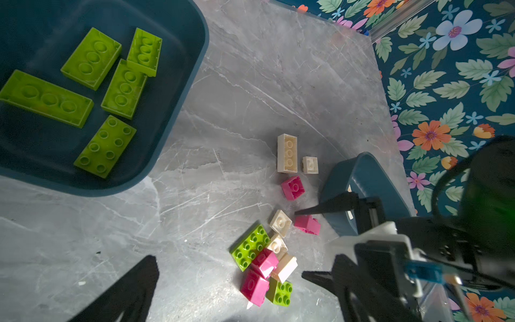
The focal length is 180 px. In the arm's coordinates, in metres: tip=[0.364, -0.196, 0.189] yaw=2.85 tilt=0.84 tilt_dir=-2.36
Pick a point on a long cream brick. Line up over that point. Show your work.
Long cream brick: pixel (287, 153)
Spot straight below the gripper: (184, 233)
Offset right in the image ≈ 0.162 m
Offset up in the image ≈ 0.122 m
Image right, in the arm's axes = (cos(yaw), sin(yaw)) = (cos(2.85), sin(2.85)) = (-0.958, 0.287)
Image up, in the arm's axes = (-sin(yaw), cos(yaw)) = (-0.287, -0.958)
Move = offset right * image right + offset up * image up = 0.162 * (-0.958, 0.287) + 0.122 * (-0.287, -0.958) = (-0.190, -0.070) m
New position = tip + move = (0.364, -0.196) + (-0.190, -0.070) = (0.174, -0.266) m
Distance to move = sqrt((-0.190)^2 + (-0.070)^2) = 0.202 m
Lined up before moving (within 0.02 m)? 0.202 >= 0.02, so no
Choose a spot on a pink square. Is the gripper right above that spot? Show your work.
Pink square: pixel (292, 188)
Spot straight below the gripper: (184, 233)
Offset right in the image ≈ 0.174 m
Offset up in the image ≈ 0.064 m
Image right, in the arm's axes = (cos(yaw), sin(yaw)) = (cos(2.85), sin(2.85)) = (-0.958, 0.287)
Image up, in the arm's axes = (-sin(yaw), cos(yaw)) = (-0.287, -0.958)
Move = offset right * image right + offset up * image up = 0.174 * (-0.958, 0.287) + 0.064 * (-0.287, -0.958) = (-0.185, -0.011) m
New position = tip + move = (0.364, -0.196) + (-0.185, -0.011) = (0.179, -0.207) m
Distance to move = sqrt((-0.185)^2 + (-0.011)^2) = 0.185 m
Lined up (within 0.02 m)? 0.185 >= 0.02, so no
